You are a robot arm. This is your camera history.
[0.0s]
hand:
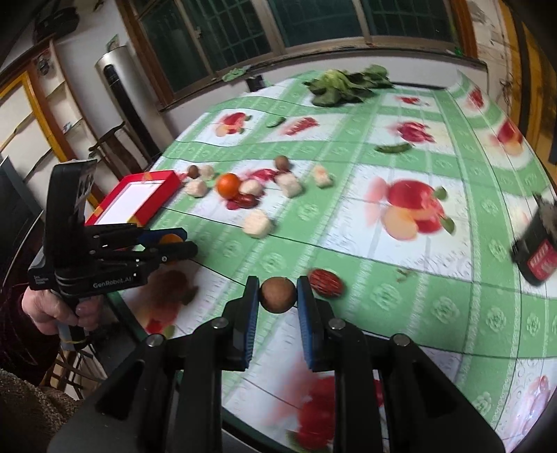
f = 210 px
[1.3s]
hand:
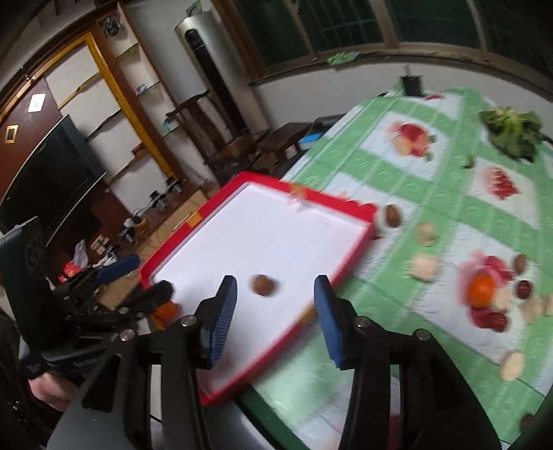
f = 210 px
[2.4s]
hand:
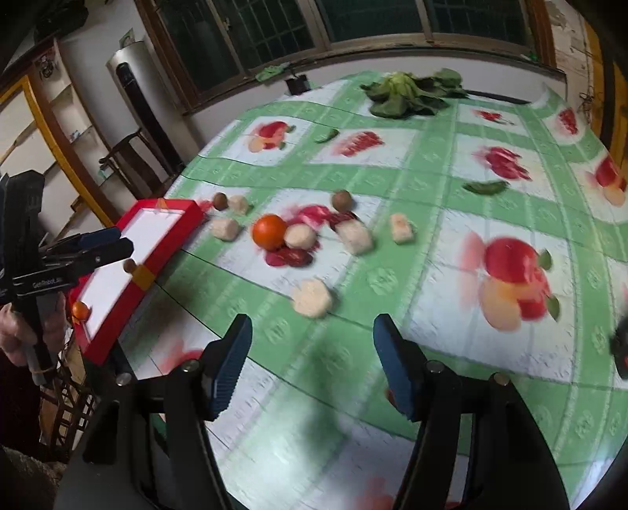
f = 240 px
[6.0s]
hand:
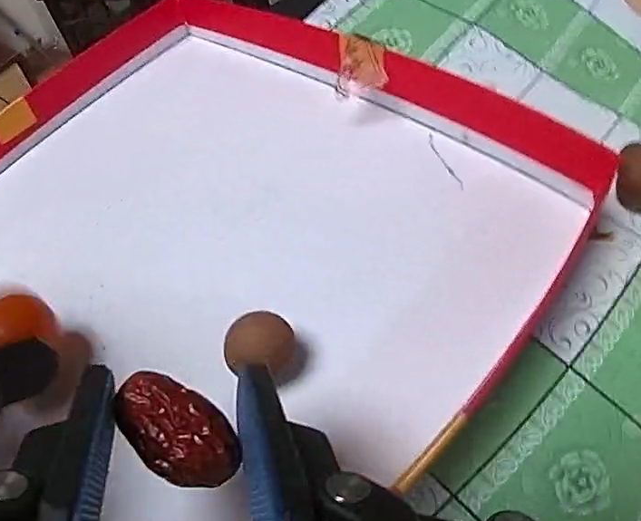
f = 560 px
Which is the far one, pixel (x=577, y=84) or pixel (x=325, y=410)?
pixel (x=577, y=84)
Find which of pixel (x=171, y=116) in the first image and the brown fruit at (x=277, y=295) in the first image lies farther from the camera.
pixel (x=171, y=116) in the first image
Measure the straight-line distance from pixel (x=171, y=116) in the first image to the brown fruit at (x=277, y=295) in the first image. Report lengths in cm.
~230.0 cm
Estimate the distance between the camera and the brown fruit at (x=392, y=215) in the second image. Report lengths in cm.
~22.0 cm
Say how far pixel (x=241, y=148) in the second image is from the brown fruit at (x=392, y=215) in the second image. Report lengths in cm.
~139.7 cm
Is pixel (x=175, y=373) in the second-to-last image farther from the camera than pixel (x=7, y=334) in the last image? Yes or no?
no
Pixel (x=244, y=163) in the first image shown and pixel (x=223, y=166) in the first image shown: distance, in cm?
~4.4 cm
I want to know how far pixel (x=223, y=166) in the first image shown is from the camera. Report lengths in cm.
~35.8 cm
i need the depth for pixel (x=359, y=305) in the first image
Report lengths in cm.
~13.8 cm
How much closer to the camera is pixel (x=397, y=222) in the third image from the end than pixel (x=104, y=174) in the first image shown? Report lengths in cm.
130.9 cm
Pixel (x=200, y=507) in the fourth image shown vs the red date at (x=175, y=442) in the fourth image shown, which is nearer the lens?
the red date at (x=175, y=442) in the fourth image shown
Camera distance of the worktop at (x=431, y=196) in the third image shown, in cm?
~21.4 cm
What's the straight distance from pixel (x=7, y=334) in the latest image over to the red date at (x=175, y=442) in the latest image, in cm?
~8.5 cm
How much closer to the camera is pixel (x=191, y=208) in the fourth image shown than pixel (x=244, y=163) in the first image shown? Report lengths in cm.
12.0 cm
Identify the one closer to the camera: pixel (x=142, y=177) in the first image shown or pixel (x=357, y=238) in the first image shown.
pixel (x=357, y=238) in the first image shown
